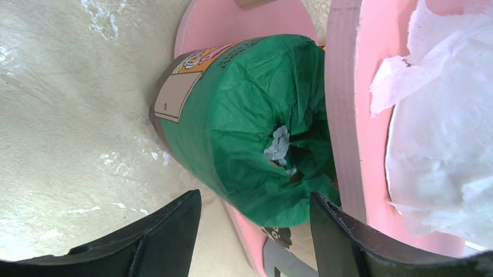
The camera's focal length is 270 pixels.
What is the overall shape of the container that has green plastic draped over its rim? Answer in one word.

cylinder

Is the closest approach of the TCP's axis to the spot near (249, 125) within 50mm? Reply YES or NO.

YES

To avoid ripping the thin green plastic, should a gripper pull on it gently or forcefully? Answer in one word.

gently

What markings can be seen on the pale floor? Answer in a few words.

whitish blotches and scuffs

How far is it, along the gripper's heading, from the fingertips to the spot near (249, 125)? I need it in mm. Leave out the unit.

19

